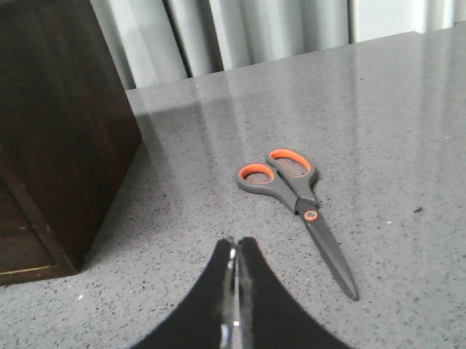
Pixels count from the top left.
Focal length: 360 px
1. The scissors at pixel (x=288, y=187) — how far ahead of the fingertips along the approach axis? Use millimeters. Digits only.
218
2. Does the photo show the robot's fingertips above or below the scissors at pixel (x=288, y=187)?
below
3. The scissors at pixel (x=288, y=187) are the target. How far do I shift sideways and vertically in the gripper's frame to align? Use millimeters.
right 54 and down 69
